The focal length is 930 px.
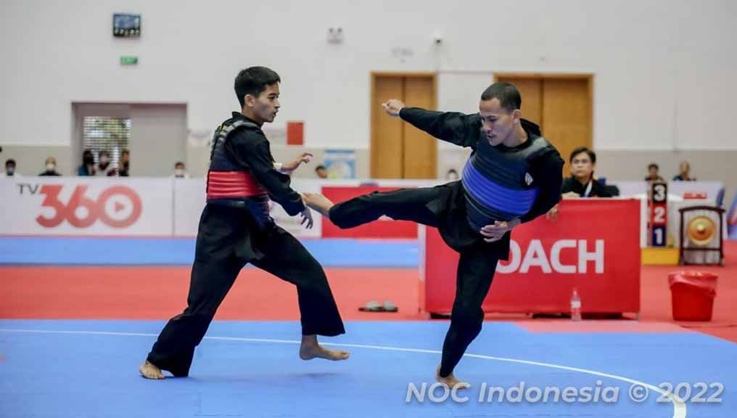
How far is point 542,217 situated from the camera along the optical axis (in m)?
9.12

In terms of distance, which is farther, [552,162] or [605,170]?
[605,170]

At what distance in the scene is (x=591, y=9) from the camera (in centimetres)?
2553

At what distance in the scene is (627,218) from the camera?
9.26 m

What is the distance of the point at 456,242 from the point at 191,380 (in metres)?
1.88

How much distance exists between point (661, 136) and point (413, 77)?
709 cm

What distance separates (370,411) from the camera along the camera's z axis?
508 centimetres

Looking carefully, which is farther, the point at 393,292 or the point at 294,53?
the point at 294,53

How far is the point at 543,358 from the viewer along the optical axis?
22.3 feet

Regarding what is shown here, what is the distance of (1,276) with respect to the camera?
12.7 meters

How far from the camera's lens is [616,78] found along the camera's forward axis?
2581cm

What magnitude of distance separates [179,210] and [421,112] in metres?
15.0

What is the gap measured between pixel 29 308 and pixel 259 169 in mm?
4953

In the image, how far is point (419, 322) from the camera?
8.83 m

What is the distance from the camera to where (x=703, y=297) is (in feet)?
29.6

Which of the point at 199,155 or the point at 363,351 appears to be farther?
the point at 199,155

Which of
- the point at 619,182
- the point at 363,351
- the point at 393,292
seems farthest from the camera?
the point at 619,182

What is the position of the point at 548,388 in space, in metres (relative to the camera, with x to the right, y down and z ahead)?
(1.09, 1.09, 5.64)

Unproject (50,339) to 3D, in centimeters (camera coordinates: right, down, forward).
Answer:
(-255, 104, 747)

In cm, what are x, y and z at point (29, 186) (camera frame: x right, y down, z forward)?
(-714, -47, 1962)

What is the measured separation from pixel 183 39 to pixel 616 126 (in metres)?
12.2

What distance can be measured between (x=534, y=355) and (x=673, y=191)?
52.9ft

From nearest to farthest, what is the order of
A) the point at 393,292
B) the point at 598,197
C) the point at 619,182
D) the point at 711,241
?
the point at 598,197 < the point at 393,292 < the point at 711,241 < the point at 619,182
